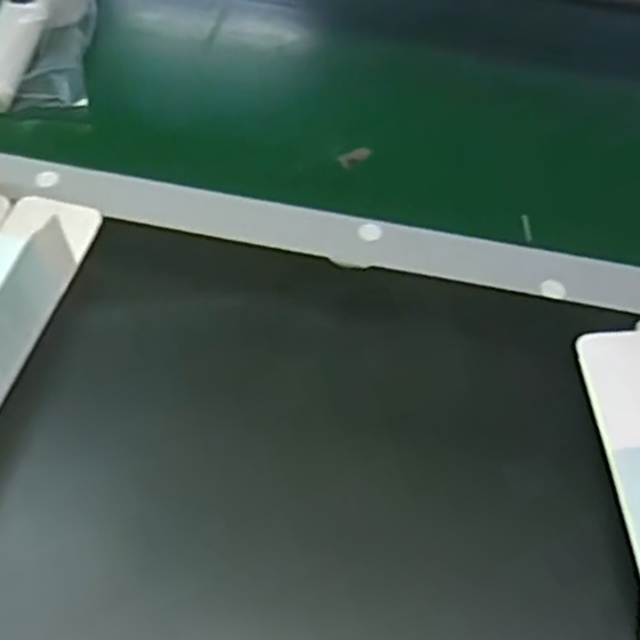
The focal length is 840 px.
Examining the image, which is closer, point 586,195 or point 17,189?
point 17,189

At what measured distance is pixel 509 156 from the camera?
67.08 inches

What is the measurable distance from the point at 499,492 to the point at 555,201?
1313 millimetres

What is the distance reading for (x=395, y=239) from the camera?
0.532m

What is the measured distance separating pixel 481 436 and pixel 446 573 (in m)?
0.073

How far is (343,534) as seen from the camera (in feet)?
1.528

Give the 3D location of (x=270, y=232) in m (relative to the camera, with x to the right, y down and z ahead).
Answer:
(-0.031, -0.057, 0.540)

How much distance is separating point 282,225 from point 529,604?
0.877 feet

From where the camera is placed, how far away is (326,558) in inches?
18.29

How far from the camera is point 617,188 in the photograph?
1.531m

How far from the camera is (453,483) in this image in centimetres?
45.7

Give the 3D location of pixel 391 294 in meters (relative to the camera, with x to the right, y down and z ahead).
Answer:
(0.042, -0.015, 0.487)

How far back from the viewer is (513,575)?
43.2cm

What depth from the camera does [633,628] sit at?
398 millimetres

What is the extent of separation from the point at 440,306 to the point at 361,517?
0.126 metres

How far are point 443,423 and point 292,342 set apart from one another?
96 mm

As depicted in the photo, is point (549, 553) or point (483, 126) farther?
point (483, 126)

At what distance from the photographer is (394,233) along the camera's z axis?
0.535 meters

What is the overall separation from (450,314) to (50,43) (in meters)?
0.363

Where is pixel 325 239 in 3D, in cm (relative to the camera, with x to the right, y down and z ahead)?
(0.4, -5.2, 53.8)

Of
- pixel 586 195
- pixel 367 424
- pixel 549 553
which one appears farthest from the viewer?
pixel 586 195

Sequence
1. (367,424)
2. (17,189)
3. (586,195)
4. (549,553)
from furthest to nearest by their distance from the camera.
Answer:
1. (586,195)
2. (17,189)
3. (367,424)
4. (549,553)

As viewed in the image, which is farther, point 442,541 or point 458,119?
point 458,119
